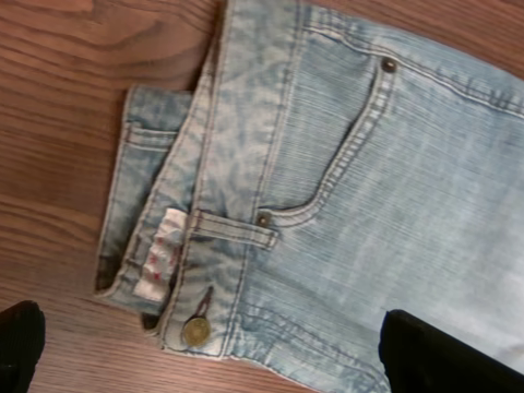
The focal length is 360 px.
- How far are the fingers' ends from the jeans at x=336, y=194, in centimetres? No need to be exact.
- 17 cm
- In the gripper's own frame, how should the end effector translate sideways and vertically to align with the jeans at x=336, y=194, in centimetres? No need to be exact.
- 8 cm to the right and 3 cm down
